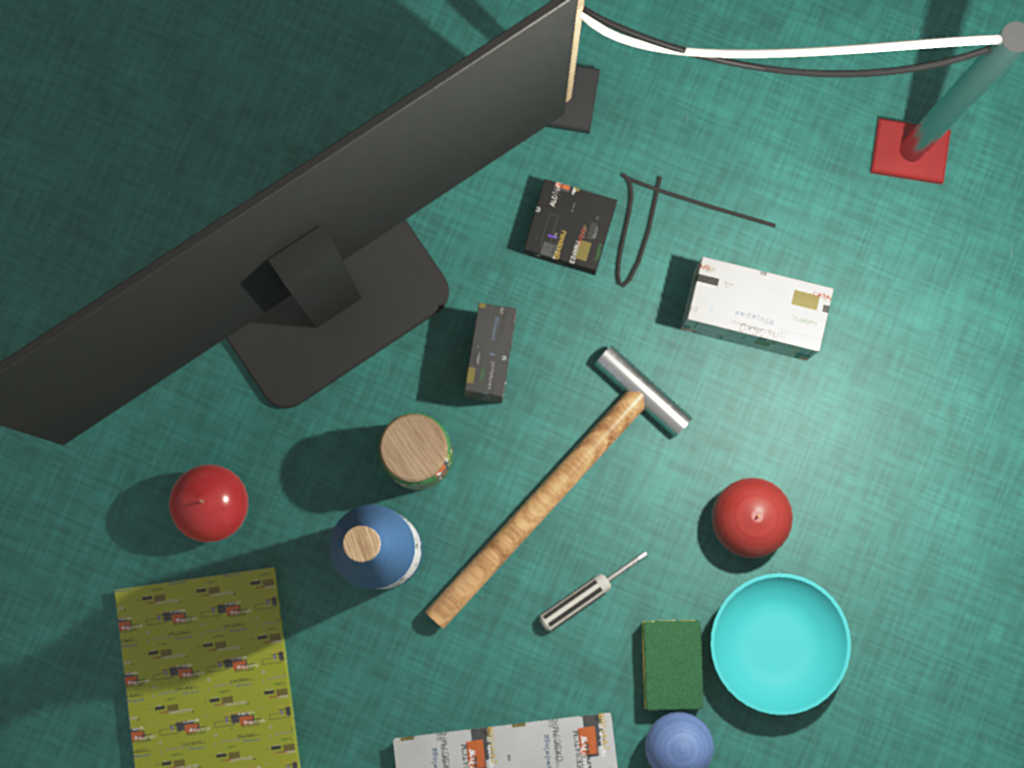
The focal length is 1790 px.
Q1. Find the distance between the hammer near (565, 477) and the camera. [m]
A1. 1.79 m.

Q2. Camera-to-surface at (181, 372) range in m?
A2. 1.83 m.

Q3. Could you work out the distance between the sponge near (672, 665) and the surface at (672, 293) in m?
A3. 0.38 m.

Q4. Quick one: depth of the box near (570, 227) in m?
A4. 1.81 m.

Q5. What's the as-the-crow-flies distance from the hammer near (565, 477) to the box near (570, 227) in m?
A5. 0.25 m.

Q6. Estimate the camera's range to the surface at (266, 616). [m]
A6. 1.79 m.

